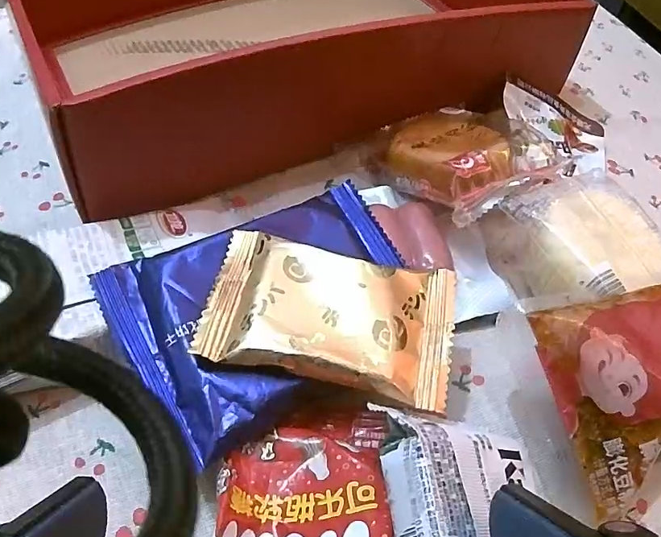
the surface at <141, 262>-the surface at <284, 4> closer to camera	the surface at <141, 262>
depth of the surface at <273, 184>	269 millimeters
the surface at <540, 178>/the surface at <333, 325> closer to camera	the surface at <333, 325>
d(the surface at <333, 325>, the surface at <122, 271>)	76 millimeters
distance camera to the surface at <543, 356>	185 millimeters
